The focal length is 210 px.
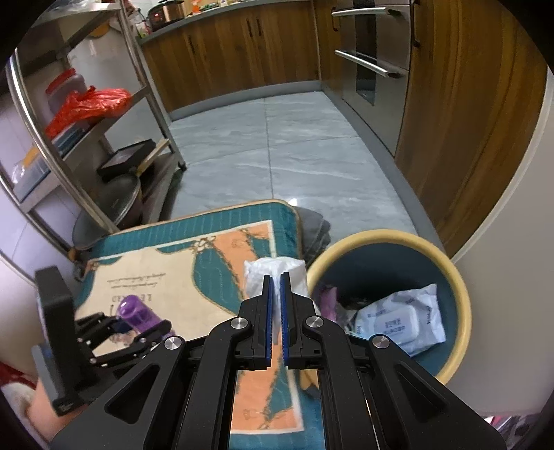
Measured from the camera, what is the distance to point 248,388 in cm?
21.9

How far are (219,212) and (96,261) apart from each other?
0.360m

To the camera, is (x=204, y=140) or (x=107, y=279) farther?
(x=204, y=140)

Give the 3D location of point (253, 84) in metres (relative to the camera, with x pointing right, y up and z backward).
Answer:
(-0.179, 1.054, -1.299)

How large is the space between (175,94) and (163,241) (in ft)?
4.867

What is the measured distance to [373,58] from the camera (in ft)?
1.719

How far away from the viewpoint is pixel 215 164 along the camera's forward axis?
930 mm

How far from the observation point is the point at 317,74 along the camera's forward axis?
4.120 feet

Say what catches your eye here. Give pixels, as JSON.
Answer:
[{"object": "crumpled white tissue", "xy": [275, 273]}]

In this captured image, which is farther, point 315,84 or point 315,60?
point 315,84

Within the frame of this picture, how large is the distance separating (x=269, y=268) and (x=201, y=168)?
0.922 metres

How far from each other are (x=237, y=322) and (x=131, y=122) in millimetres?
1393

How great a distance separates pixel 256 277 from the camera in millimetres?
138

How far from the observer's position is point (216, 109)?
54.75 inches

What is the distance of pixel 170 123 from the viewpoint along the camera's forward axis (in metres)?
1.433

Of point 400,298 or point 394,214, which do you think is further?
point 394,214

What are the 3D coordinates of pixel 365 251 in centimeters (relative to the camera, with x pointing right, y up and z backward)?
(13.4, -3.5, -31.0)

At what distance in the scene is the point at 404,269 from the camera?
318 mm
